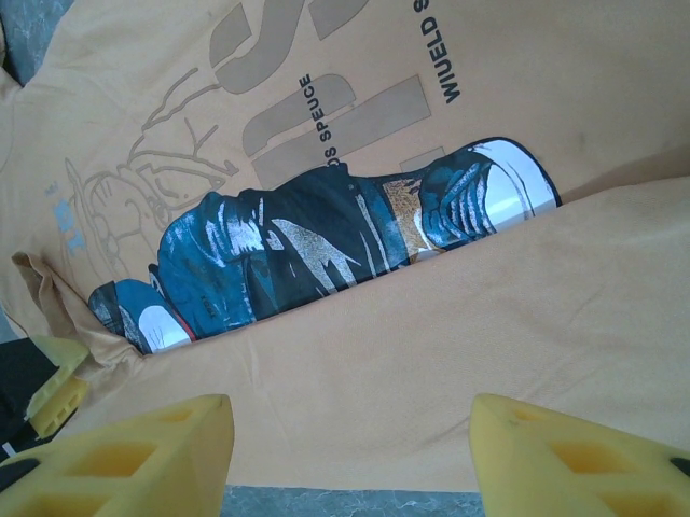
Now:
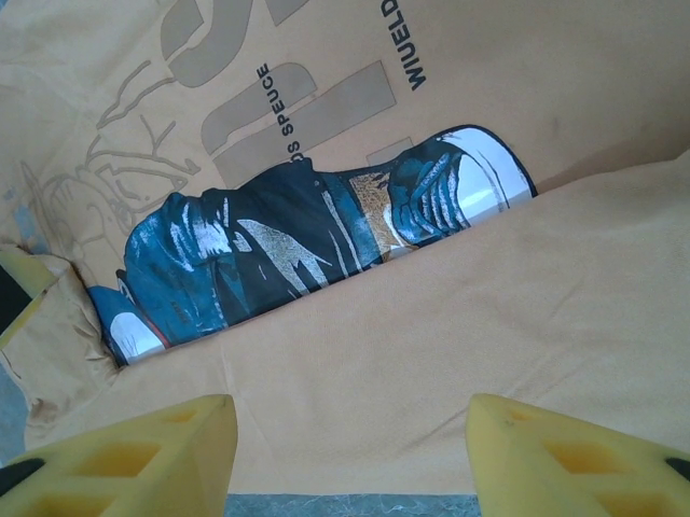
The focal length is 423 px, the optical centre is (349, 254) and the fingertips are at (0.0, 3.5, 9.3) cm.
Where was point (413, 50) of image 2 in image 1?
[449, 66]
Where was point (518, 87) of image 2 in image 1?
[547, 104]
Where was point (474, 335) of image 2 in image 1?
[495, 336]
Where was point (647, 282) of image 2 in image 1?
[665, 290]
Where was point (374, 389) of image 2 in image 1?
[395, 386]
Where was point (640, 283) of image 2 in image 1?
[658, 291]
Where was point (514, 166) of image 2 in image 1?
[541, 177]
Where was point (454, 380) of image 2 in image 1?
[474, 380]
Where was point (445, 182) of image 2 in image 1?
[474, 190]
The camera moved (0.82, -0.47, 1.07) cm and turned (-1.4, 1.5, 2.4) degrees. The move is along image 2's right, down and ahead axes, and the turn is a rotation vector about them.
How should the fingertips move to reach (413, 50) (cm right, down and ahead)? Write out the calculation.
In image 1: (449, 66)
Lens distortion: small
Corrected for the turn = (449, 66) rotated by (1.4, -1.5, -2.4) degrees = (430, 51)
Parallax in x = 430 - 413 = 17 px
Pixels from centre = 430 - 349 = 81 px
Depth = (focal length * move right - pixels from centre * move ahead) / parallax = (423 * 0.82 - 81 * 1.07) / 17 = (346.86 - 86.67) / 17 = 260.19 / 17 = 15.3 cm
Right of the camera = (x - centre x) * depth / focal length = (413 - 349) * 15.3 / 423 = 2.3 cm
Down from the camera = (y - centre y) * depth / focal length = (50 - 254) * 15.3 / 423 = -7.4 cm
From the fingertips = (right, down, depth) - fingertips = (2.3, -7.4, 15.3) - (0.0, 3.5, 9.3) = (2.3, -10.9, 6.0) cm
Between the fingers? no
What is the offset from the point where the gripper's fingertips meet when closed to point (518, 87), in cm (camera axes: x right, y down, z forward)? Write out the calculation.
In image 1: (547, 104)
Lens distortion: small
Corrected for the turn = (547, 104) rotated by (1.4, -1.5, -2.4) degrees = (529, 86)
Parallax in x = 529 - 518 = 11 px
Pixels from centre = 529 - 349 = 180 px
Depth = (focal length * move right - pixels from centre * move ahead) / parallax = (423 * 0.82 - 180 * 1.07) / 11 = (346.86 - 192.6) / 11 = 154.26 / 11 = 14.0 cm
Right of the camera = (x - centre x) * depth / focal length = (518 - 349) * 14.0 / 423 = 5.6 cm
Down from the camera = (y - centre y) * depth / focal length = (87 - 254) * 14.0 / 423 = -5.5 cm
From the fingertips = (right, down, depth) - fingertips = (5.6, -5.5, 14.0) - (0.0, 3.5, 9.3) = (5.6, -9.0, 4.7) cm
Between the fingers? no
